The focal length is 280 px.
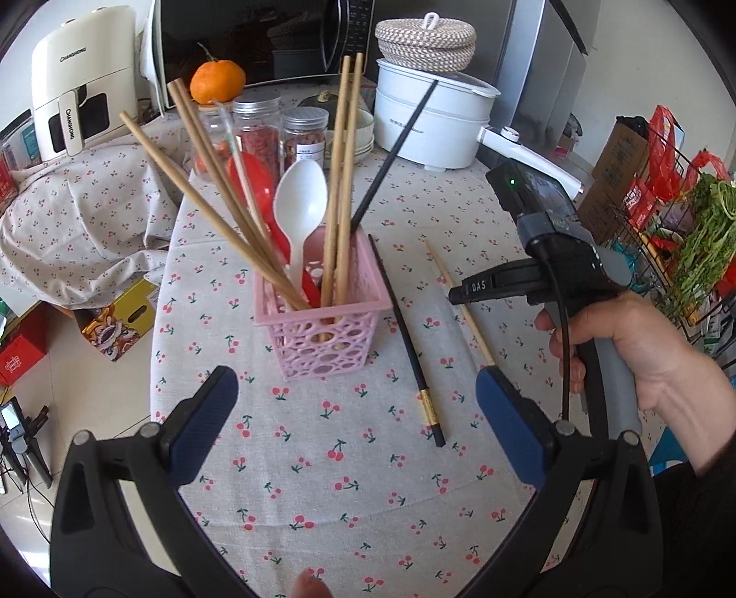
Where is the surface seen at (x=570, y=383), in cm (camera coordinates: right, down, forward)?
(15.1, 6.6, 14.8)

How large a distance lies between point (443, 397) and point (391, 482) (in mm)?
87

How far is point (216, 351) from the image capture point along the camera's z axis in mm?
230

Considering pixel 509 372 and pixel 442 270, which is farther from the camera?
pixel 442 270

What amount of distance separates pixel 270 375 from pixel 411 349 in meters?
0.126

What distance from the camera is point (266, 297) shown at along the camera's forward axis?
0.161 m

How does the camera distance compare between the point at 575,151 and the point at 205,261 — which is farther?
the point at 575,151

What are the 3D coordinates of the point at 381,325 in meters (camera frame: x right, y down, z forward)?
(0.025, 0.035, 0.268)

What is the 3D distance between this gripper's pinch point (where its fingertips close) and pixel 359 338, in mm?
59

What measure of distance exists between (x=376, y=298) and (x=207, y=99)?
1.207ft

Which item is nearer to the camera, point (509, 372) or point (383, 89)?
point (509, 372)

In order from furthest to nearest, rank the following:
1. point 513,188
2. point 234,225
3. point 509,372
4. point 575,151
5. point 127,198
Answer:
1. point 575,151
2. point 127,198
3. point 234,225
4. point 509,372
5. point 513,188

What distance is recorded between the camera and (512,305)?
29.9cm

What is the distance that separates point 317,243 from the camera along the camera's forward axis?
201 mm

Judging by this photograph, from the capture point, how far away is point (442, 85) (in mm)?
335

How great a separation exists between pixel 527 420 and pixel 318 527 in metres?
0.174

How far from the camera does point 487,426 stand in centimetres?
20.9

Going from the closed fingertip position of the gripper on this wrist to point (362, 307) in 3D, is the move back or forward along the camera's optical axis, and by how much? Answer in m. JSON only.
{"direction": "forward", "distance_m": 0.027}

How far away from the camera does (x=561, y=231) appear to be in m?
0.136

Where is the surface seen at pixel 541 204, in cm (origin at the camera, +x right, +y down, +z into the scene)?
(11.9, -5.5, 14.8)

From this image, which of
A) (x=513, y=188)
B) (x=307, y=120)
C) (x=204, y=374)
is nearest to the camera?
(x=513, y=188)

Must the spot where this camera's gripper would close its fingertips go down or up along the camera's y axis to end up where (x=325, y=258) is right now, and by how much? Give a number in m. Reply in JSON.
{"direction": "up", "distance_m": 0.056}

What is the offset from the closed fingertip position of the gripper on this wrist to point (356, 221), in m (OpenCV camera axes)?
(0.001, -0.082, 0.062)

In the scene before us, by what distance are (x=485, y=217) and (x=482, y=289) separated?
279mm

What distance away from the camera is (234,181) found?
0.550 feet

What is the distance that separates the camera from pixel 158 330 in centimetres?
23.1

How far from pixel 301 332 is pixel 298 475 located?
0.114 m
